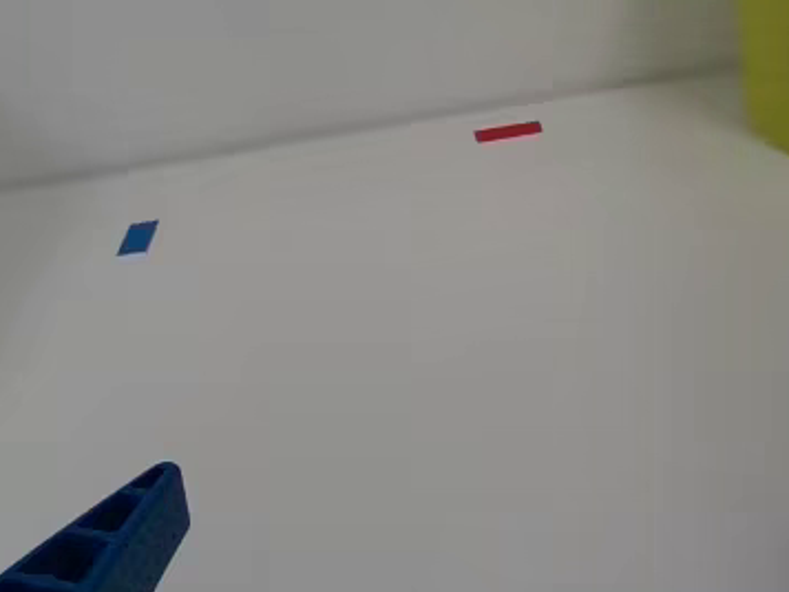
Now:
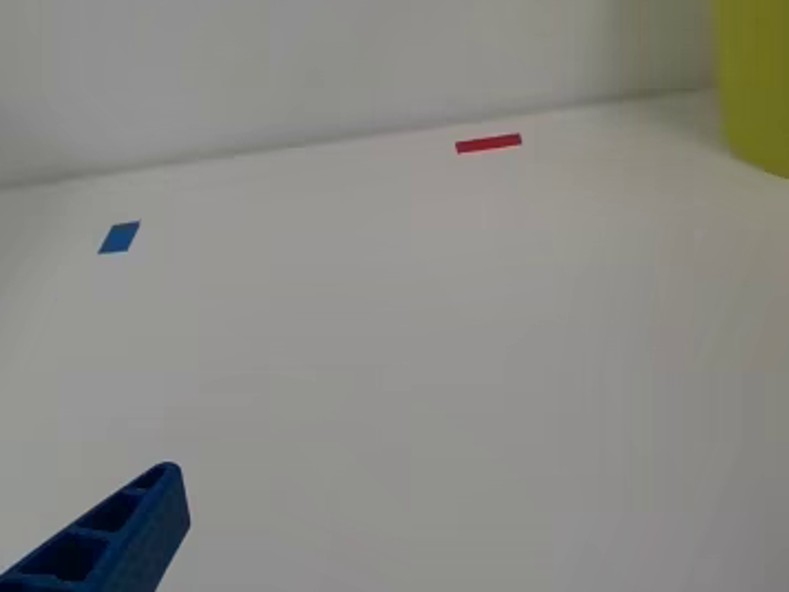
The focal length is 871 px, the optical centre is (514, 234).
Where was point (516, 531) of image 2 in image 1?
[561, 543]
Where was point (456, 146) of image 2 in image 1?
[473, 135]
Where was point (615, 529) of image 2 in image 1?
[663, 539]
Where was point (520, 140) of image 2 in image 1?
[540, 127]
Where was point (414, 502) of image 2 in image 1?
[455, 513]
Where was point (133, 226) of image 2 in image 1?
[151, 226]
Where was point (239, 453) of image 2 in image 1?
[273, 464]
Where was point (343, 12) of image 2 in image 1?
[357, 0]
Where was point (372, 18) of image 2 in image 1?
[387, 7]
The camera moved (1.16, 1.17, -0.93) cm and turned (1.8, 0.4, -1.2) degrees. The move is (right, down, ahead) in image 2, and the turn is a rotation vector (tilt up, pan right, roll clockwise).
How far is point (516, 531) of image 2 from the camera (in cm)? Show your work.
In image 1: (561, 543)
Lens distortion: small
With the camera's turn undone = (561, 543) rotated by (-1.8, -0.4, 1.2) degrees = (549, 575)
Disparity in y = 575 - 531 = 44 px
Pixels from centre = 575 - 234 = 341 px
Depth = (focal length · move down - pixels from centre · move ahead) / disparity = (871 · 1.17 - 341 · (-0.93)) / 44 = (1019.07 - (-317.13)) / 44 = 1336.2 / 44 = 30.4 cm
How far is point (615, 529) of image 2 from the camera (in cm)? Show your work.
In image 1: (663, 539)
Lens distortion: small
With the camera's turn undone = (663, 539) rotated by (-1.8, -0.4, 1.2) degrees = (652, 573)
Disparity in y = 573 - 529 = 44 px
Pixels from centre = 573 - 234 = 339 px
Depth = (focal length · move down - pixels from centre · move ahead) / disparity = (871 · 1.17 - 339 · (-0.93)) / 44 = (1019.07 - (-315.27)) / 44 = 1334.34 / 44 = 30.3 cm
